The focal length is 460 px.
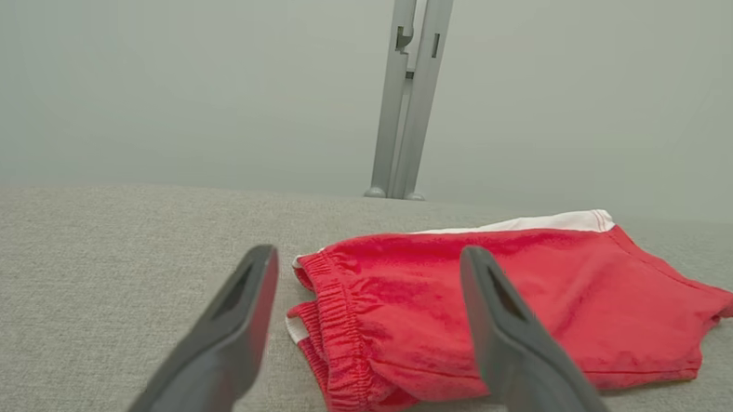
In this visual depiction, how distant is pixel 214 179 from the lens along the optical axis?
0.77 meters

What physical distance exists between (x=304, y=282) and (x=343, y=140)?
0.49m

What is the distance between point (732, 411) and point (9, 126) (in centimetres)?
92.5

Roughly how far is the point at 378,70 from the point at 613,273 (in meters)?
0.49

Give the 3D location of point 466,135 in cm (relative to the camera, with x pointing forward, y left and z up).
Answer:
(78.0, -16.9, 11.9)

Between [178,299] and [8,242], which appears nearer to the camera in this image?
[178,299]

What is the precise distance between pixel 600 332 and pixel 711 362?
98mm

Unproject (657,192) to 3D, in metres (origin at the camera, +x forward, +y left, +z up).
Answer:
(0.881, -0.560, 0.025)

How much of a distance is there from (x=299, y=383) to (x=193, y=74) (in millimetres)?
587

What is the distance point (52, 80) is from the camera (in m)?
0.67

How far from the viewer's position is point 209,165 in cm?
75.9

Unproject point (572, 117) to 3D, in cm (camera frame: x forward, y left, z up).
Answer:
(78.7, -35.0, 15.0)

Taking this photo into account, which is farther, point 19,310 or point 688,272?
point 688,272

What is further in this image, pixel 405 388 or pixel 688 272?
pixel 688 272

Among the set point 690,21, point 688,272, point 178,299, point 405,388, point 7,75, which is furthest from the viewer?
point 690,21

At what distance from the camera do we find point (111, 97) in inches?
27.22

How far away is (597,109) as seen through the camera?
0.79 m

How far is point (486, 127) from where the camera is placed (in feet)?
2.55

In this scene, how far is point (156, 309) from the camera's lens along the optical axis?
27.8 cm

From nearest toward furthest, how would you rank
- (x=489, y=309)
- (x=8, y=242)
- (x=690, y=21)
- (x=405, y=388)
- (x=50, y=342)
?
(x=489, y=309) < (x=405, y=388) < (x=50, y=342) < (x=8, y=242) < (x=690, y=21)

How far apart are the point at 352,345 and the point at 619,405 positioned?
0.17 metres

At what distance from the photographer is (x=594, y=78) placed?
76.1 cm

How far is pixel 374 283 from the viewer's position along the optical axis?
9.32 inches
